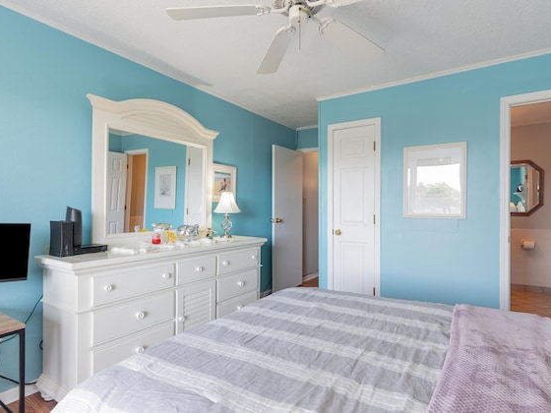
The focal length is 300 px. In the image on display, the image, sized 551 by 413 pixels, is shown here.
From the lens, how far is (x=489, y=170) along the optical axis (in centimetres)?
254

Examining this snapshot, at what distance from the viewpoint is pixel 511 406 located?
2.50 ft

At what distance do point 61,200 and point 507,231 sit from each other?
3.42 m

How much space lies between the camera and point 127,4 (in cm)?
186

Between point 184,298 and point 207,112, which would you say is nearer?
point 184,298

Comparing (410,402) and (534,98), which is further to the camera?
(534,98)

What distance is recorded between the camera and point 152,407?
0.81m

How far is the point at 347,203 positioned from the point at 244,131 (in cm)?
154

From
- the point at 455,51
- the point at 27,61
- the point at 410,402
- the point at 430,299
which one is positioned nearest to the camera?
the point at 410,402

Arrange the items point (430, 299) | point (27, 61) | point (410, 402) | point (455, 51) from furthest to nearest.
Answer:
point (430, 299)
point (455, 51)
point (27, 61)
point (410, 402)

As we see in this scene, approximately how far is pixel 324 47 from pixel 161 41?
3.96 ft

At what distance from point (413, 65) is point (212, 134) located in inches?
77.9

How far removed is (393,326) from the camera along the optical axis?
1338mm

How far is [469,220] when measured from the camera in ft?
8.62

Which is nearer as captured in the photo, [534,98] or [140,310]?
[140,310]

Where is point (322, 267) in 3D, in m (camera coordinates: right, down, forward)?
(0.53, 0.70, 3.41)

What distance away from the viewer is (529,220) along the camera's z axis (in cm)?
414

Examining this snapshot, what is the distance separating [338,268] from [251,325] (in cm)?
211

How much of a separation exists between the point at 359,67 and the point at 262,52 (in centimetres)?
89

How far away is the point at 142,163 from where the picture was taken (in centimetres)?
257

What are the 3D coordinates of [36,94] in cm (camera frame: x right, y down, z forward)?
(-152, -72, 200)

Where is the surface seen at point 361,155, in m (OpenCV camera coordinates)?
(0.92, -0.54, 3.18)

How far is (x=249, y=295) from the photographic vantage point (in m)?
2.93
